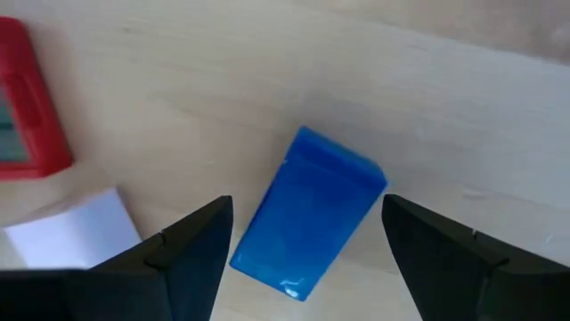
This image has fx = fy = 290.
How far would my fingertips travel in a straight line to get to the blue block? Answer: Measured at the fingertips, my distance to the blue block is 4 mm.
